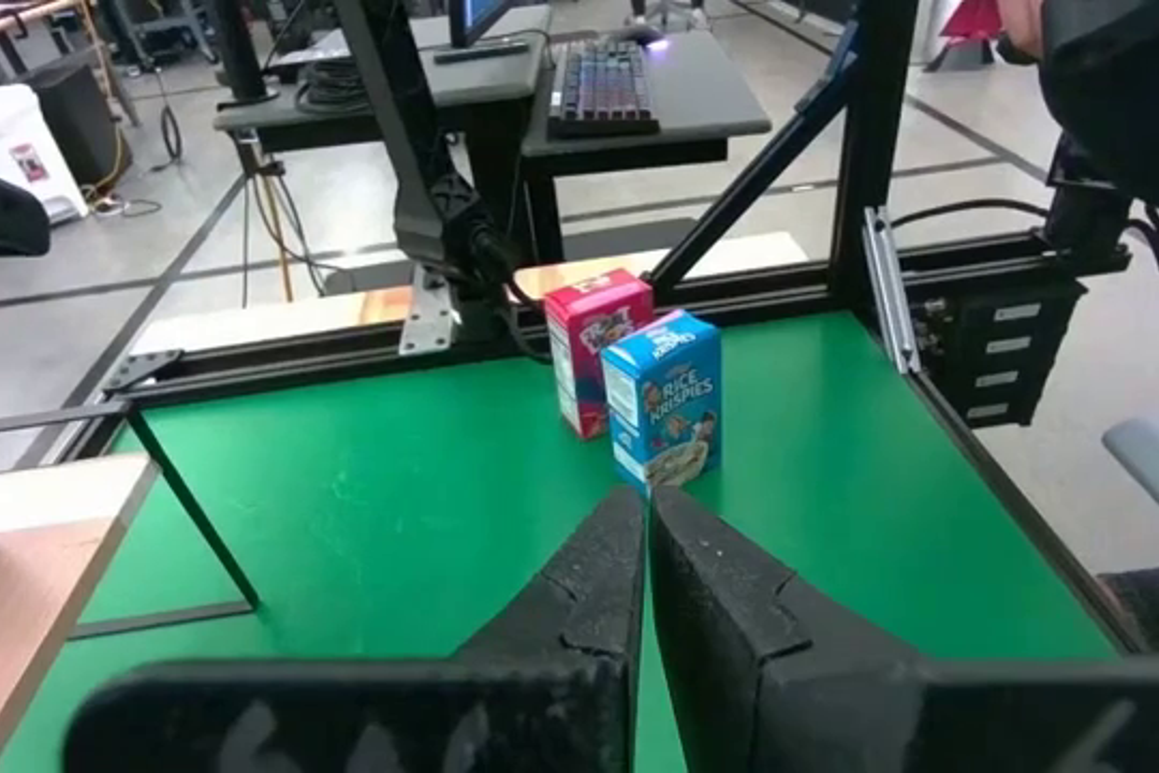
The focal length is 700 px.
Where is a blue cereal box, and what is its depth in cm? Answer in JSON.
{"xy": [664, 366], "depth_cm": 45.3}
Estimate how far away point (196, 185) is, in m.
3.78
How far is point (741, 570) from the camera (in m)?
0.07
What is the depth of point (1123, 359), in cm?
191.9
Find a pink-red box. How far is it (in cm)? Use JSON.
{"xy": [602, 308], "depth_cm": 51.6}
